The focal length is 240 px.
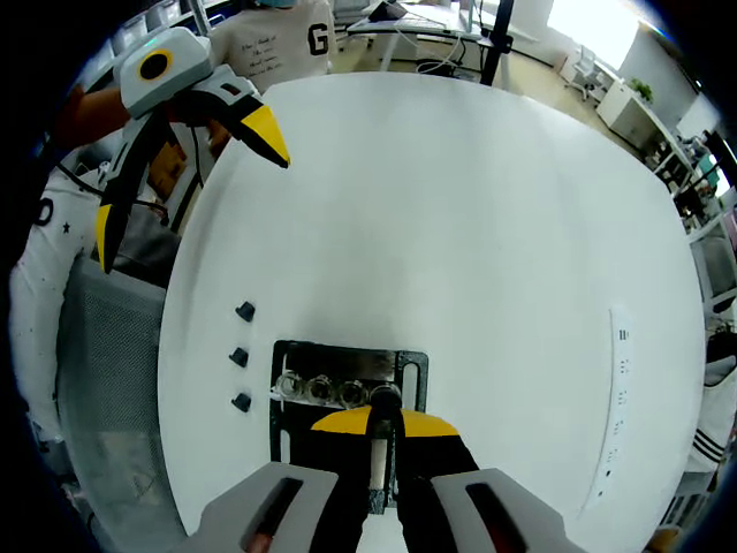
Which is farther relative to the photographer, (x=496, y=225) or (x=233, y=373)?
(x=496, y=225)

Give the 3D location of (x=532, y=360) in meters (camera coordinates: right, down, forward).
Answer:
(0.152, 0.067, 0.201)

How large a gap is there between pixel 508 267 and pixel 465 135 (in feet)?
0.670

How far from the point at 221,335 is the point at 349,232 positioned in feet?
0.569

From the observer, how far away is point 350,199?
250 millimetres

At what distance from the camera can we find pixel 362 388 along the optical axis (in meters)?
0.155

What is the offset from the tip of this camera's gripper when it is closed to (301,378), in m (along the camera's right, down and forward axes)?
(-0.060, 0.000, 0.035)

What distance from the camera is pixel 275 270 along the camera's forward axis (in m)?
0.231

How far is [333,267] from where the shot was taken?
23.0 cm

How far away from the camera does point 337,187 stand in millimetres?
255

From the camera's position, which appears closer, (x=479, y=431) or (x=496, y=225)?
(x=479, y=431)

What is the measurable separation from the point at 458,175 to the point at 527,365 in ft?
0.737

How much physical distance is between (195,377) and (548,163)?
552 mm

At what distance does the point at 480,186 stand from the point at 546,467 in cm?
33.5

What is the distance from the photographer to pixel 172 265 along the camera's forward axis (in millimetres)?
292

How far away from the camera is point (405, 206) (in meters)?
0.246

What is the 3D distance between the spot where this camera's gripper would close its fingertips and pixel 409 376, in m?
0.080

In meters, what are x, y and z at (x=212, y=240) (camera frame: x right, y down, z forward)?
(-0.205, -0.064, 0.244)

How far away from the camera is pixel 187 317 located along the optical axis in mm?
220

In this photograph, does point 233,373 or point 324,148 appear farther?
point 324,148

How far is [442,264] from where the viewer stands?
0.749ft

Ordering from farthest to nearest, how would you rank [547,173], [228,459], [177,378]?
[547,173] → [177,378] → [228,459]

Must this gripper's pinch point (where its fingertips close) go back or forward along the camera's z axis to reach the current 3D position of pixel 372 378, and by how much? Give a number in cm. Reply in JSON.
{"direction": "forward", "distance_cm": 3.6}

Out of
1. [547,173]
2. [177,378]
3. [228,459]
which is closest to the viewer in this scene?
[228,459]

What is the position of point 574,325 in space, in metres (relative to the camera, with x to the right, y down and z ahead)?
(0.217, 0.037, 0.208)

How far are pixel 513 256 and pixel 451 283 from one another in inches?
3.12

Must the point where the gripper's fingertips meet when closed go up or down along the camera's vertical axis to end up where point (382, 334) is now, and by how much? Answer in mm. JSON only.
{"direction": "up", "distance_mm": 24}
